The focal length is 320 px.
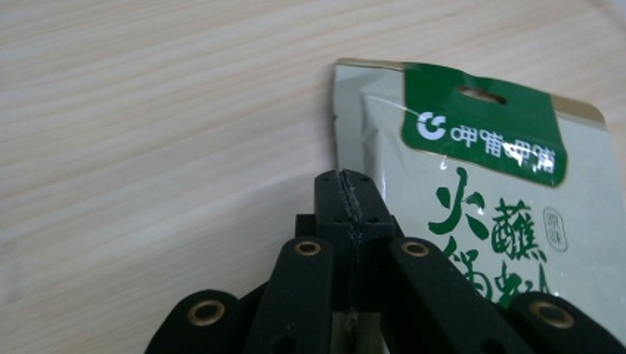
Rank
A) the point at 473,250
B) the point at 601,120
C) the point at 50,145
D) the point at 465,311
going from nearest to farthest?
the point at 465,311 < the point at 473,250 < the point at 50,145 < the point at 601,120

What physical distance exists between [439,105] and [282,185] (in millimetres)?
75

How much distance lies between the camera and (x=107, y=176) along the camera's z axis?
125 millimetres

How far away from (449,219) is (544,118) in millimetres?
79

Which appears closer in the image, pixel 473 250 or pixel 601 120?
pixel 473 250

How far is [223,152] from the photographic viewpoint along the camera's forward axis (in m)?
0.131

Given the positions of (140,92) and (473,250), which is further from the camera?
(140,92)

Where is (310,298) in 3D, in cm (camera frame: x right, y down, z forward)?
(0.0, 2.1, 5.6)

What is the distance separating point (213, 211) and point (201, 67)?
70 mm

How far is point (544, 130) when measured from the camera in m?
0.142

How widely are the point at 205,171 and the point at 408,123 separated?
81 mm

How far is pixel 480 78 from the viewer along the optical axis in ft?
0.485

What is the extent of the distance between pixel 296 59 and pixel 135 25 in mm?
80

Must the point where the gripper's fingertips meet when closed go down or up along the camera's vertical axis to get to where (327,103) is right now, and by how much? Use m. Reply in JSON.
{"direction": "up", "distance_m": 0.040}

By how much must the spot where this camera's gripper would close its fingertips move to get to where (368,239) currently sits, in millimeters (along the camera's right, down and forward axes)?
(4, 7, -37)

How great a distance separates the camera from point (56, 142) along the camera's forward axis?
129mm

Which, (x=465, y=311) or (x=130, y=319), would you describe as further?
(x=130, y=319)

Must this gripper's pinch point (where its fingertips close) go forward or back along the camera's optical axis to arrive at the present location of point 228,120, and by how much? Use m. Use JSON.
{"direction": "forward", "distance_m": 0.023}

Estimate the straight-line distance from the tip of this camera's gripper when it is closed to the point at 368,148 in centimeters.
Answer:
2.2

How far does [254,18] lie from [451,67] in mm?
100

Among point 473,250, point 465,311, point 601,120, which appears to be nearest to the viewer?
point 465,311

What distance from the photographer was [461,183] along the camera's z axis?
0.120 metres

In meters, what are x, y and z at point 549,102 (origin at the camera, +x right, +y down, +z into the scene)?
(0.111, -0.035, 0.149)

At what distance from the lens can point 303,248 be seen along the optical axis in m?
0.073

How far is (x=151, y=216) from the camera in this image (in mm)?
121

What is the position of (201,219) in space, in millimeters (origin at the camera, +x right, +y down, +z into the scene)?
(-42, 16, 121)

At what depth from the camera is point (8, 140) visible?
12.8 centimetres
